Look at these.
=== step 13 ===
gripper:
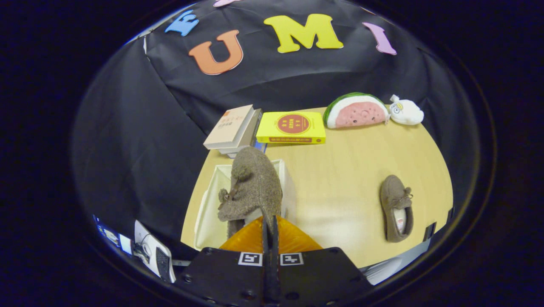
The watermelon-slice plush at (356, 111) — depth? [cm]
45.5
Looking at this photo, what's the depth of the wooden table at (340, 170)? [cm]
41.2
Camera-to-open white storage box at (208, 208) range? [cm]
28.1
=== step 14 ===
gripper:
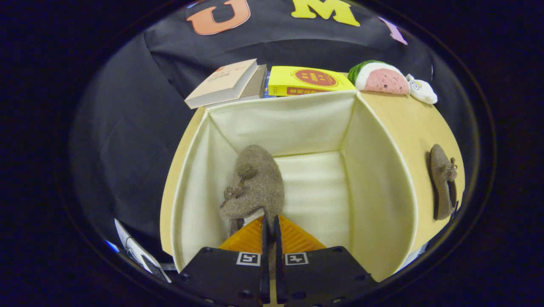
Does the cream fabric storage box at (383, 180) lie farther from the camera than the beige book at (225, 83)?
no
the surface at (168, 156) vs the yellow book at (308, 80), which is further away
surface at (168, 156)
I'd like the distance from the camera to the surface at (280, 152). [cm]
23.5
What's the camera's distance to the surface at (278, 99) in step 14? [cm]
13.8
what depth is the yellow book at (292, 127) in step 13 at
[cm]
53.2
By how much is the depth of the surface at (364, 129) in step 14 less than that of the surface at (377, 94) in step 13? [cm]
47.7
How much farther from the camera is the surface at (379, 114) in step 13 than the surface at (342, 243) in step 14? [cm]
28.6
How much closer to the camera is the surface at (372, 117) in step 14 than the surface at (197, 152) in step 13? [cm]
83.7
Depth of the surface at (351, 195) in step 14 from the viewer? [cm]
19.0
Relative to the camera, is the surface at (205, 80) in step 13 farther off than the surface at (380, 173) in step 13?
yes
